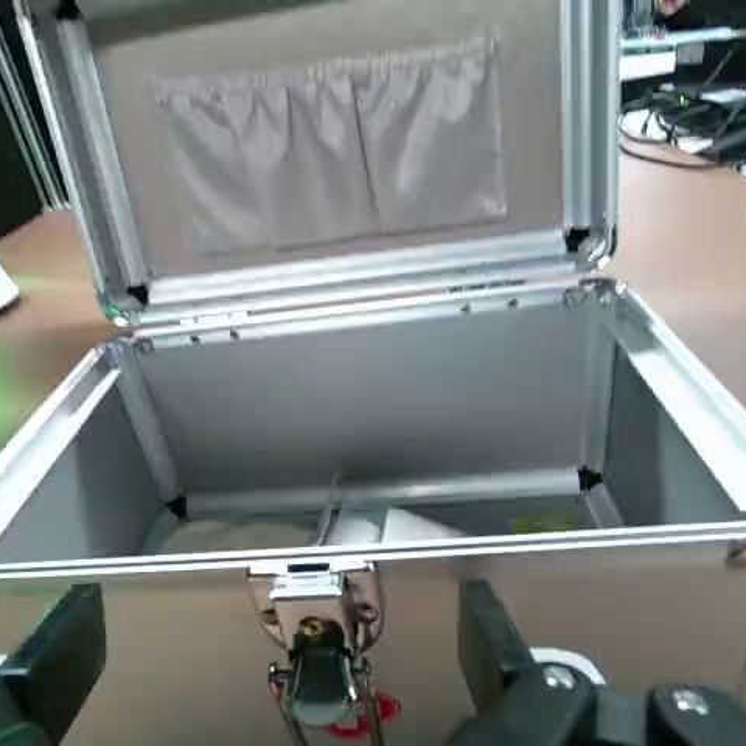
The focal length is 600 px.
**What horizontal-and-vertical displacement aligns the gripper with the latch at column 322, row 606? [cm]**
0.9 centimeters to the right, then 0.1 centimeters down

